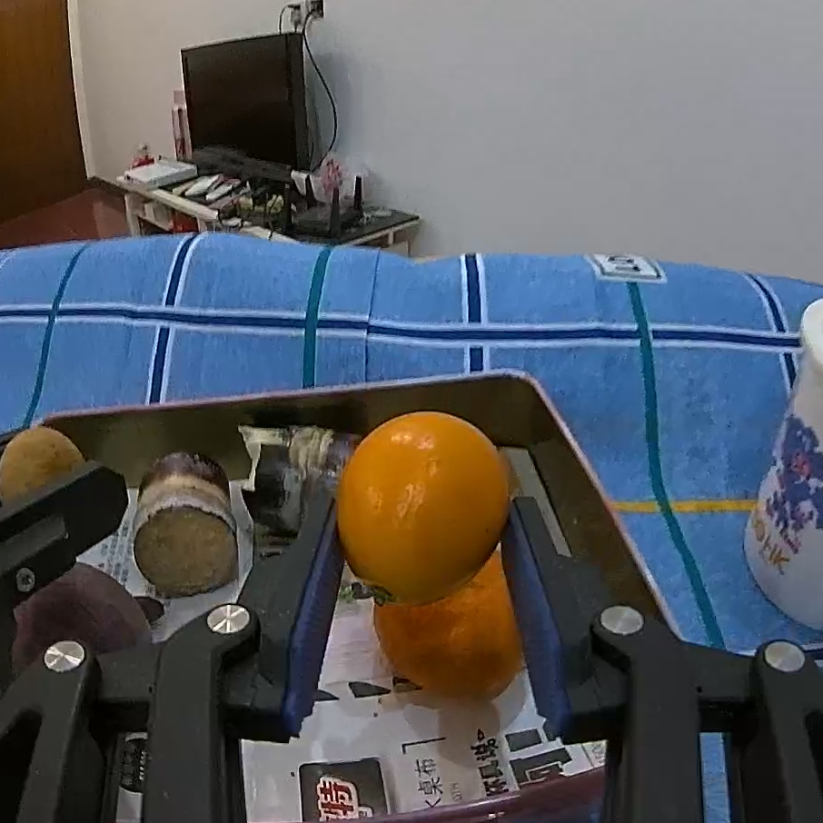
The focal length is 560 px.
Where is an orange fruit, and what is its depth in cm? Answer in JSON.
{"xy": [424, 483], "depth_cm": 10.5}
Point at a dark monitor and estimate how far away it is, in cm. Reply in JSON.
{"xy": [242, 85], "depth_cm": 164.7}
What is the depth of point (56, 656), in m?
0.06
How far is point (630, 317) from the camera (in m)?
0.25
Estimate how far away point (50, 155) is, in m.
3.40
